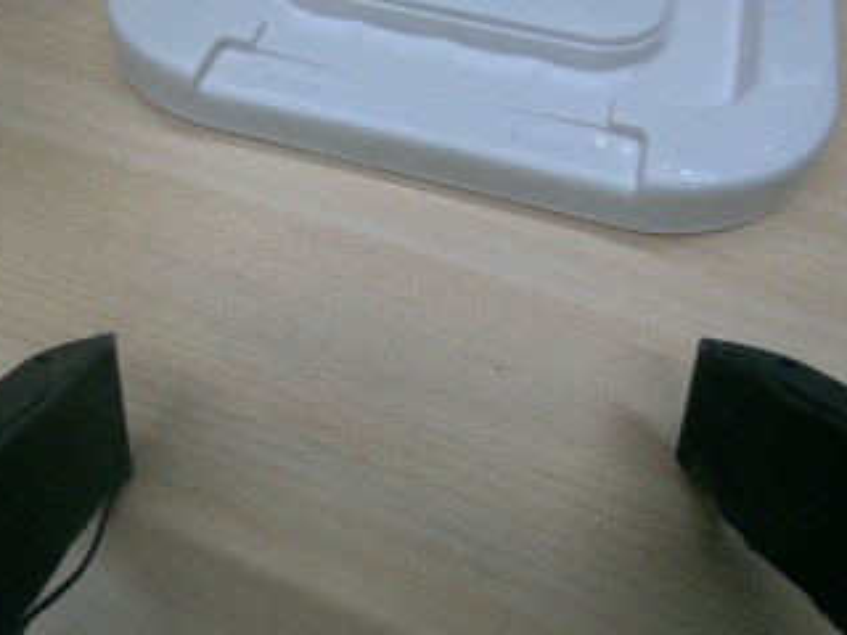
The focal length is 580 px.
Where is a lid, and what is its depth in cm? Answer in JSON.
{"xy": [480, 101], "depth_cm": 12.1}
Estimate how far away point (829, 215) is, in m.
0.119
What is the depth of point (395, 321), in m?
0.108
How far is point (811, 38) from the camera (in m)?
0.128
